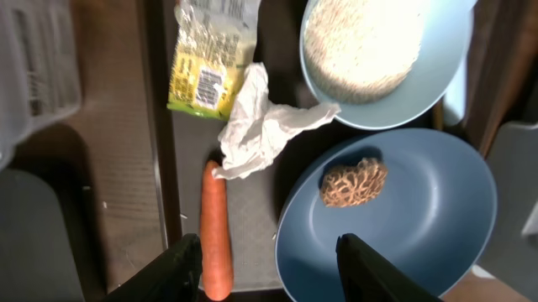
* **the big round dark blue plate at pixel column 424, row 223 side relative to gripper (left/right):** right
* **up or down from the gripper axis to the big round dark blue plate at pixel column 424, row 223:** down
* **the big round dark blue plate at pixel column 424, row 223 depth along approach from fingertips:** 6 inches
